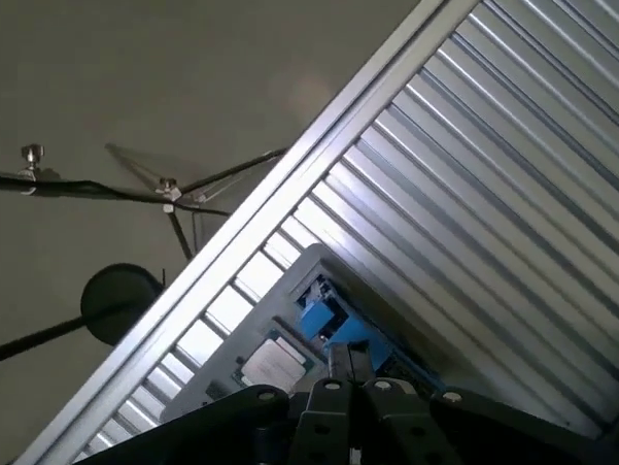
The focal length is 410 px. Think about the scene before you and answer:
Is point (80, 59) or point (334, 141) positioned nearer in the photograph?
point (334, 141)

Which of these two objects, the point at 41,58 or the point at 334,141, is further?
the point at 41,58

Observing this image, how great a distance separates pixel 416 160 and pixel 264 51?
93.7cm

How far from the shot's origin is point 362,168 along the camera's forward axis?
1.166 feet

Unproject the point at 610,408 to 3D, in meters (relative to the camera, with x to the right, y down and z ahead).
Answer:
(0.265, 0.155, 0.352)

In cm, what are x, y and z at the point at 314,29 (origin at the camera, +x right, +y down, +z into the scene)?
(1.5, -57.1, 114.4)

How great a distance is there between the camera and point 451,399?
11.4cm

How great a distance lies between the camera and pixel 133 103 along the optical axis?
1163 mm

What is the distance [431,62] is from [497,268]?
0.620 ft

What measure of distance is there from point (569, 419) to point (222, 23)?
47.42 inches

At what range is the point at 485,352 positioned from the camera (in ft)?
1.153

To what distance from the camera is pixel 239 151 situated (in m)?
1.141

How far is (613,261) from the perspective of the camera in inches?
13.73

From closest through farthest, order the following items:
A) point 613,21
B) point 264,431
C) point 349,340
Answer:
point 264,431 < point 349,340 < point 613,21

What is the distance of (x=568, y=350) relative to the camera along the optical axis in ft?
1.151

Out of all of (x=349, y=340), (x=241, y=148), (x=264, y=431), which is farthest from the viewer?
(x=241, y=148)

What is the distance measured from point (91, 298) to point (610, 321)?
1.146 meters

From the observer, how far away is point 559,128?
349 millimetres

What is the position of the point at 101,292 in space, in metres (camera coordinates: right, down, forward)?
(-0.564, 0.162, 1.104)

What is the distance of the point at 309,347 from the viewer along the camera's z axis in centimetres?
34.4

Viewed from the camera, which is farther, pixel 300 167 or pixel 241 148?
pixel 241 148

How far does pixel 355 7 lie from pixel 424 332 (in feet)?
3.509

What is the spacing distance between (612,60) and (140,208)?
3.584 ft
